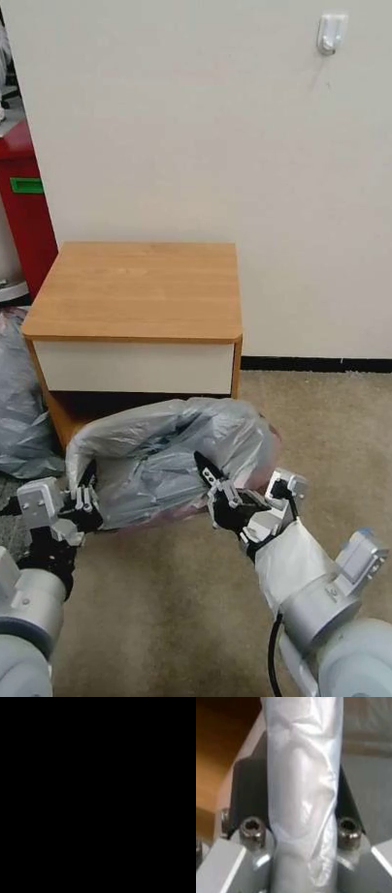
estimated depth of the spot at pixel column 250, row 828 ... 10.2 centimeters
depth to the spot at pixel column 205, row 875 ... 8.1 centimeters
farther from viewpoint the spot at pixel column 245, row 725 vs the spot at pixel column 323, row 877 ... the spot at pixel column 245, row 725
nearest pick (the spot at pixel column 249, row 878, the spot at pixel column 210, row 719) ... the spot at pixel column 249, row 878
